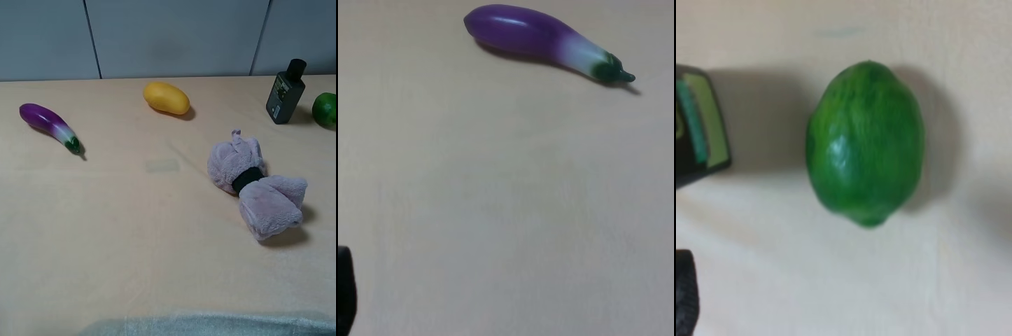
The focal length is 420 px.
Input: Along the viewing direction, how far away is the lime seen at x=866, y=143? Use centimeters. Digits only.
Output: 19.6
Input: How much distance separates the camera from the spot at x=790, y=127? Use centimeters. Digits only.
Output: 25.9
Input: what's the real distance the spot at x=819, y=57 to the lime seen at x=866, y=143
Use centimeters. Digits only.
Output: 8.1
Input: Would you say the spot at x=770, y=201 sits under 10 centimeters away from the camera?
Output: No
